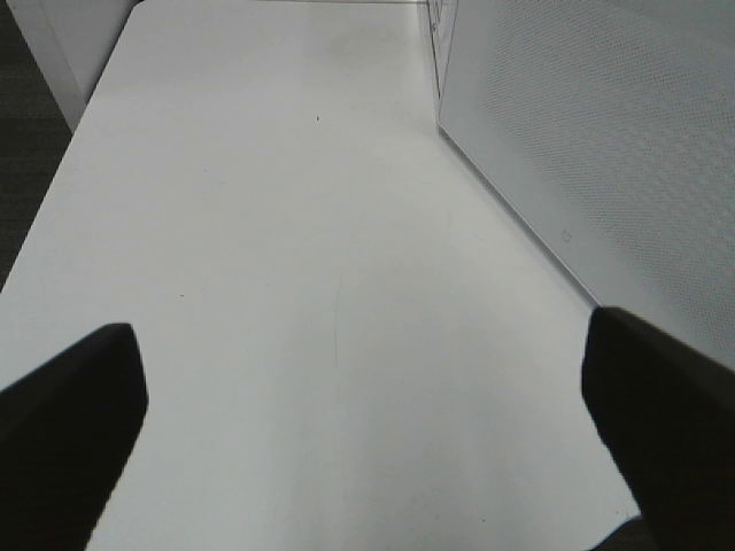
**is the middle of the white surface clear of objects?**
yes, just small marks

**Figure out whether the spot @ column 596, row 149 or pixel column 95, row 520 is nearer the camera.**
pixel column 95, row 520

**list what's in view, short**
white surface, grey textured panel, two dark gripper fingers, dark floor at left

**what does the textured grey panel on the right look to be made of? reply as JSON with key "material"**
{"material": "metal or plastic"}

